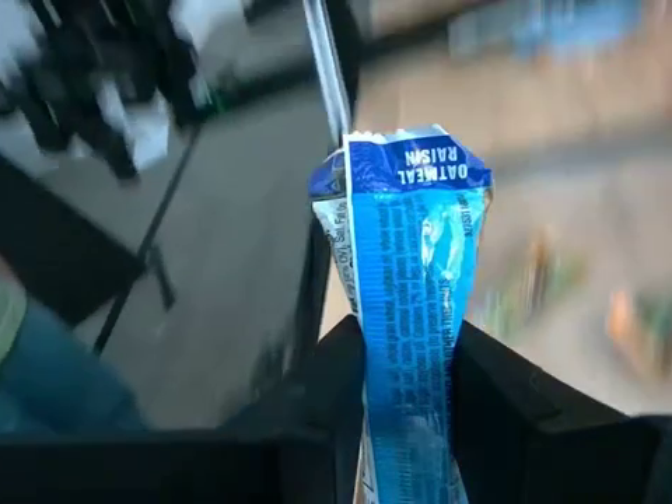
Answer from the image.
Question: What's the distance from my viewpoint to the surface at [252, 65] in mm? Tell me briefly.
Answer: Approximately 722 millimetres.

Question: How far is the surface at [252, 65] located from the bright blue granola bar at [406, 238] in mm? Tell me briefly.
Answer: ~713 millimetres

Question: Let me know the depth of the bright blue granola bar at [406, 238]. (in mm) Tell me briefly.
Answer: It's roughly 88 millimetres from the lens.

